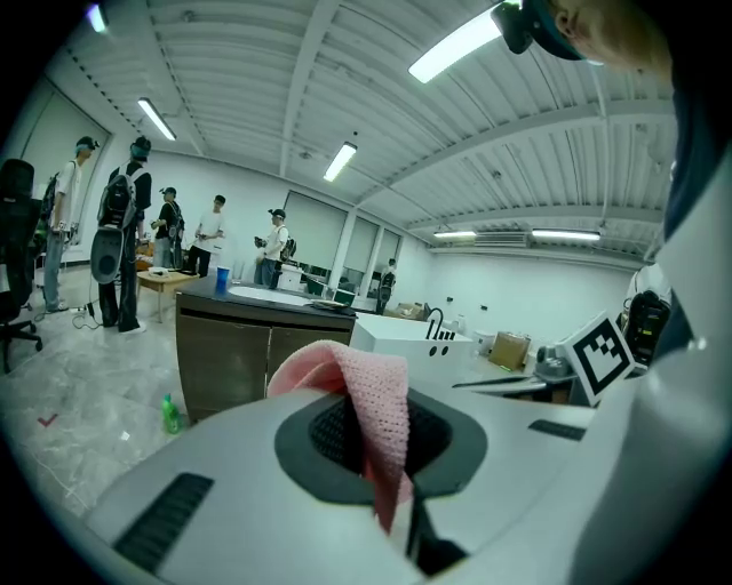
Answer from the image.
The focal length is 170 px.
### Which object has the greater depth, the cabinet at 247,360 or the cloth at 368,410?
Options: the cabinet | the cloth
the cabinet

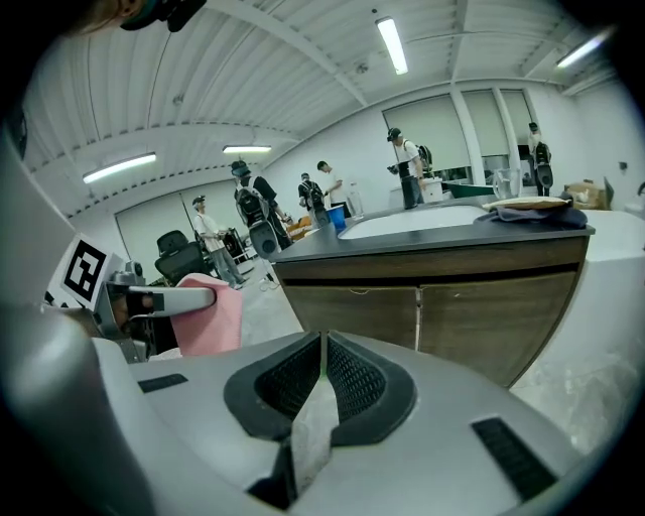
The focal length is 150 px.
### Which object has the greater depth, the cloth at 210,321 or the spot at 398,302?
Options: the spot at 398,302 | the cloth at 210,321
the spot at 398,302

